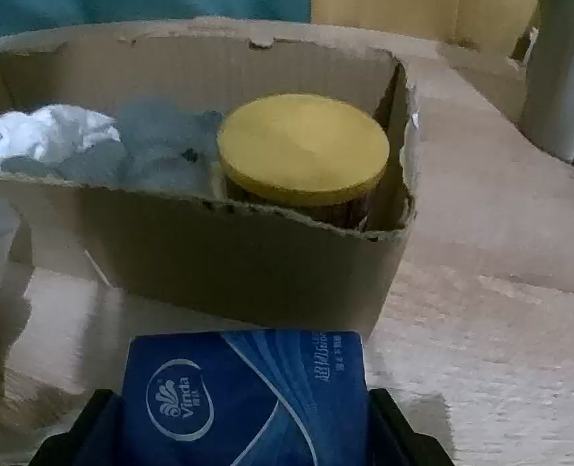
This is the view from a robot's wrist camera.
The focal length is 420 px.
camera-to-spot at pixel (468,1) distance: 38 centimeters
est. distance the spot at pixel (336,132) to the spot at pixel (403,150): 2 centimeters
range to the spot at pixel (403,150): 13 centimeters
